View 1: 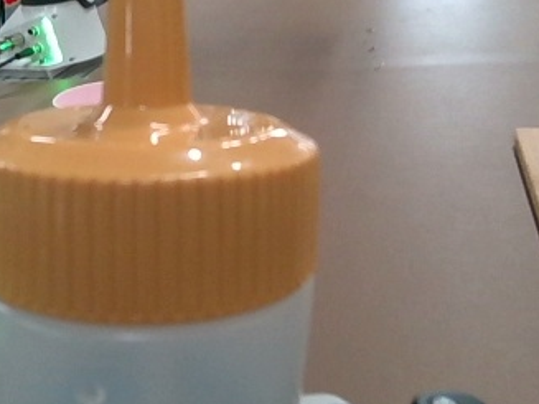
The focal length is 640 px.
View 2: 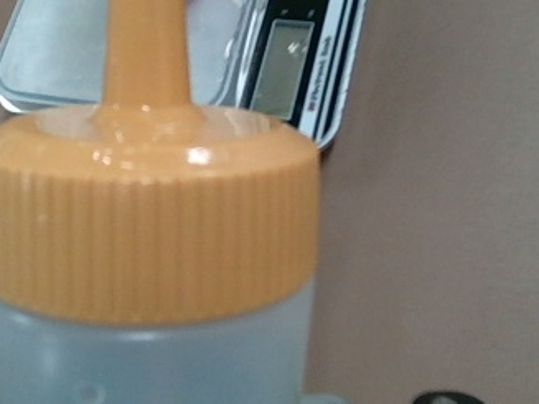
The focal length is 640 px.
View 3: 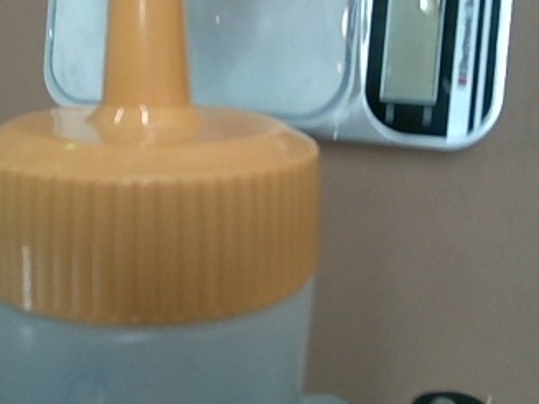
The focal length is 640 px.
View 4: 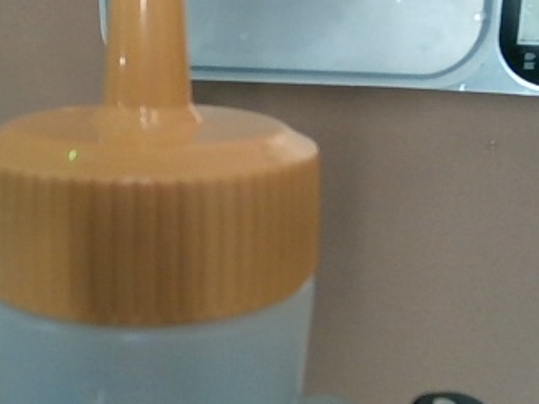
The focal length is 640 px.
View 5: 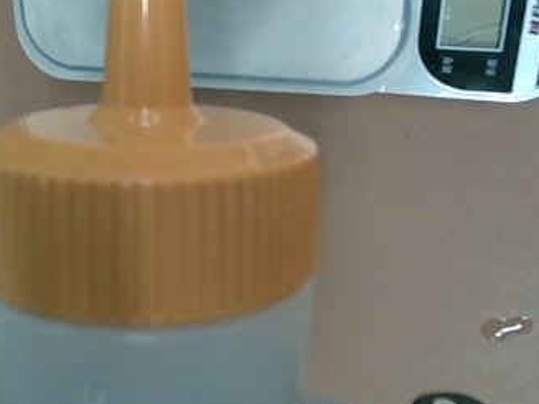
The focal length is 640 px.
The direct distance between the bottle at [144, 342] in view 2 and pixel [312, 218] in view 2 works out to 18.2 cm.
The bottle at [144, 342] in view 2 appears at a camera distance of 7.3 cm.
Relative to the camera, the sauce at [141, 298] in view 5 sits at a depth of 7.1 cm.
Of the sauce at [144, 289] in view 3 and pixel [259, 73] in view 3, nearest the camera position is the sauce at [144, 289] in view 3.
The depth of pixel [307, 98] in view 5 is 26.1 cm.
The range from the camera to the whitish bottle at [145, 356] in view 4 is 7.6 cm.
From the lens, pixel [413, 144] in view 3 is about 25.7 cm away.
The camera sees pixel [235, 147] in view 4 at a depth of 10.0 cm.
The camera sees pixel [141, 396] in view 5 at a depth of 7.7 cm.
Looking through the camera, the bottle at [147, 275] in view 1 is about 7.4 cm away.
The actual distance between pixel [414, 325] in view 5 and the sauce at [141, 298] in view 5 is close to 24.7 cm.
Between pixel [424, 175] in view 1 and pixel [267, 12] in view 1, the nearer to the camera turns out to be pixel [424, 175] in view 1.
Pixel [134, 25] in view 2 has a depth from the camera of 8.3 cm.
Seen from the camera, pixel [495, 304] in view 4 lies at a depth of 28.0 cm.
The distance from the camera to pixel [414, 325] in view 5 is 30.1 cm.
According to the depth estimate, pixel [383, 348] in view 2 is 29.4 cm from the camera.
